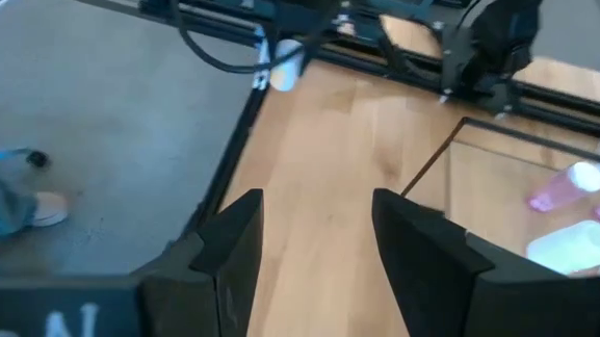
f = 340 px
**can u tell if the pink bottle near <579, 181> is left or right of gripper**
For the pink bottle near <579, 181>, it's right.

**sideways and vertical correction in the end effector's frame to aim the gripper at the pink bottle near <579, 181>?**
Shift 24.1 cm to the right and 7.1 cm down.

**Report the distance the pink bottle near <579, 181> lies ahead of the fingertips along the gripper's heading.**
It's 16.4 cm.

